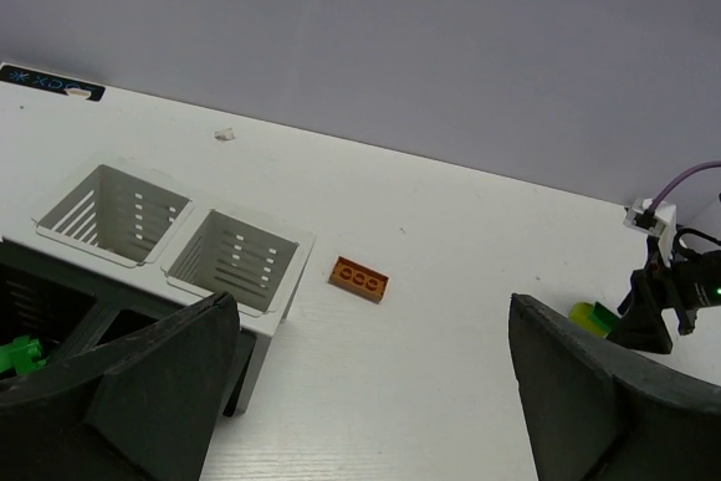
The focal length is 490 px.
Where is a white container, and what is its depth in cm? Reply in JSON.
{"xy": [119, 220], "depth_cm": 42.1}
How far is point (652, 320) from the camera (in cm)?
54.6
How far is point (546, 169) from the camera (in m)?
0.830
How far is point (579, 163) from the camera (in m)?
0.829
